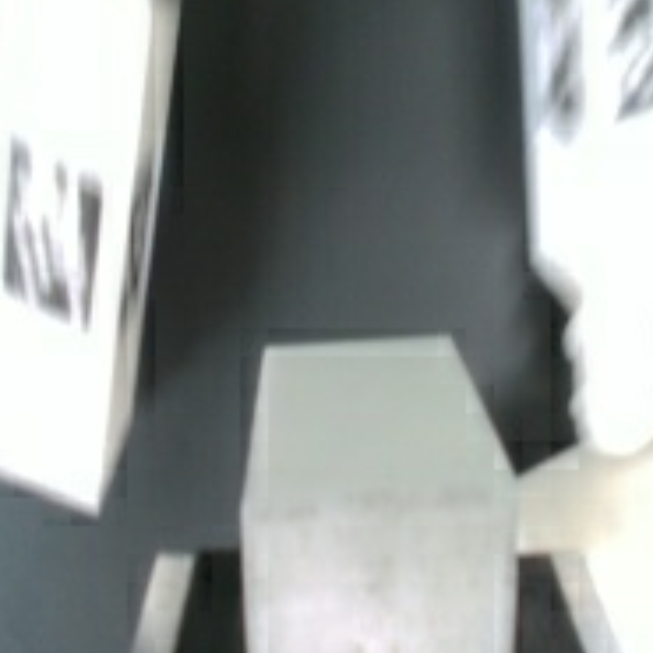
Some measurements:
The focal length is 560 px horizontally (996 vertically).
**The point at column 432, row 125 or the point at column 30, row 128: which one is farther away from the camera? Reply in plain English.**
The point at column 432, row 125 is further away.

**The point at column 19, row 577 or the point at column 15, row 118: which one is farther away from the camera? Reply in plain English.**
The point at column 19, row 577 is further away.

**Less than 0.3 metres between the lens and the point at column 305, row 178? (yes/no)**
yes

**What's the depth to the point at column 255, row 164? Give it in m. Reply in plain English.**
Approximately 0.148 metres.

